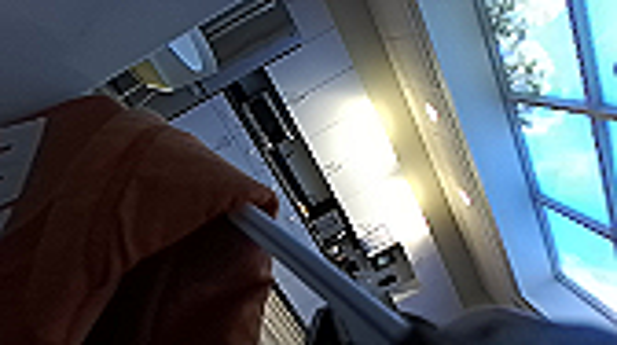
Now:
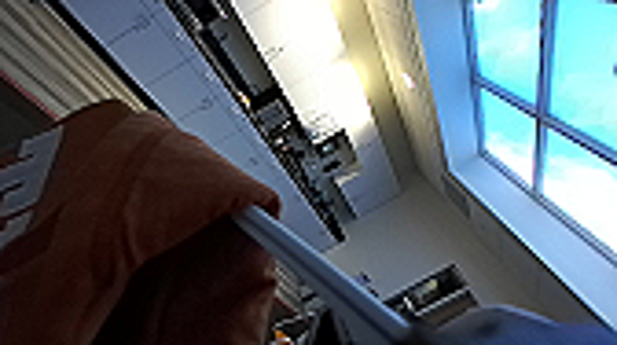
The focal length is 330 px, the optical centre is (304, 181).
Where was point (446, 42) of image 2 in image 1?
[499, 162]
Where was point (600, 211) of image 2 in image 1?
out of view
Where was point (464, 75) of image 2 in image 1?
[523, 192]
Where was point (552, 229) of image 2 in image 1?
out of view
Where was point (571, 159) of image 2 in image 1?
out of view
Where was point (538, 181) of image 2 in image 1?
out of view
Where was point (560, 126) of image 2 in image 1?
out of view
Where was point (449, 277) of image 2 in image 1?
out of view
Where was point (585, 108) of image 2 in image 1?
out of view
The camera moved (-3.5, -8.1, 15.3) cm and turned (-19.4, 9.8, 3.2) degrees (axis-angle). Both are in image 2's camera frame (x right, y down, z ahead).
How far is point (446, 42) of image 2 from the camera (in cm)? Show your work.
Same point in image 1: (499, 162)
Lens distortion: small
Corrected for the turn = (499, 162) rotated by (19.4, -9.8, -3.2) degrees = (437, 40)
Shift in x = 437 - 446 = -9 px, too small to triangulate
Depth ≈ 379.4 cm
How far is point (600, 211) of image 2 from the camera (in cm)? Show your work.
Same point in image 1: out of view, so can't triangulate
Depth ≈ 327.9 cm
